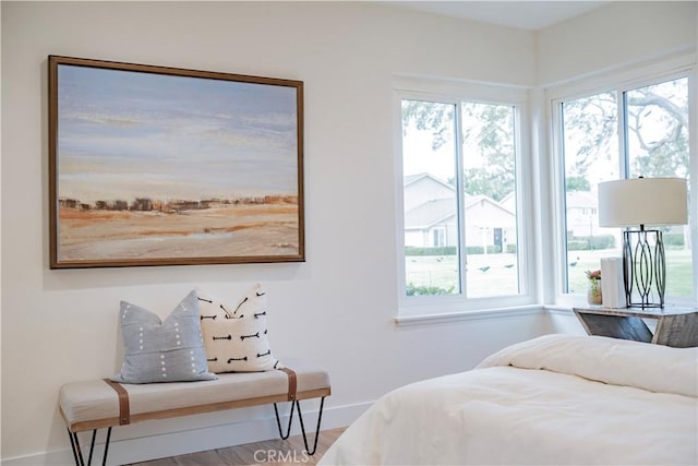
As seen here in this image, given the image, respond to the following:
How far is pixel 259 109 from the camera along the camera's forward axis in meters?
3.82

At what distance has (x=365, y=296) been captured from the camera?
4.18m

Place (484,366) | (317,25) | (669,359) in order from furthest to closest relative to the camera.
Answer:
(317,25), (484,366), (669,359)

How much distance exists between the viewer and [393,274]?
169 inches

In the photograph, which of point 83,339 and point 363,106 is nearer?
point 83,339

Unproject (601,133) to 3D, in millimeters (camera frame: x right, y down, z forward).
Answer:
(1638, -644, 4484)

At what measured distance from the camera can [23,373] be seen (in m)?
3.24

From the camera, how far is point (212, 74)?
12.1ft

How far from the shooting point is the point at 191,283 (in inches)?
143

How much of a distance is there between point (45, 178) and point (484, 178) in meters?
2.80

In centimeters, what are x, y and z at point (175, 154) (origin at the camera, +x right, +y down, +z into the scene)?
(-90, -41, 360)

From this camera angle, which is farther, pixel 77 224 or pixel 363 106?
pixel 363 106

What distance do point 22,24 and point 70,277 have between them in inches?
48.2

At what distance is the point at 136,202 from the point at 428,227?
74.5 inches

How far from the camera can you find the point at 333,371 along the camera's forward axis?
4051 mm

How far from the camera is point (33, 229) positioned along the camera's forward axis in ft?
10.7

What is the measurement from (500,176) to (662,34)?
4.45 feet

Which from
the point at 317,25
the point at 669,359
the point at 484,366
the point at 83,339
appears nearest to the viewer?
the point at 669,359

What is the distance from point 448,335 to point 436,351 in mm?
140

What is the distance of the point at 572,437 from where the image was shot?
1.83 metres

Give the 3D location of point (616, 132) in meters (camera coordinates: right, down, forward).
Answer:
(1.69, -0.63, 4.36)

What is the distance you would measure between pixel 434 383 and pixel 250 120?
197cm

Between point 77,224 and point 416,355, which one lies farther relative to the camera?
point 416,355
